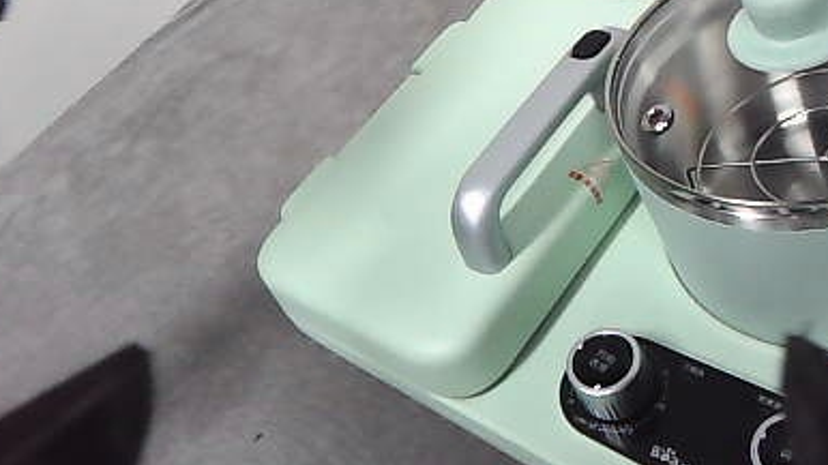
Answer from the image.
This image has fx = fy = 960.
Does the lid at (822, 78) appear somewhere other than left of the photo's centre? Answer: yes
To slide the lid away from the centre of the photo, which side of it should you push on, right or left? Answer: left
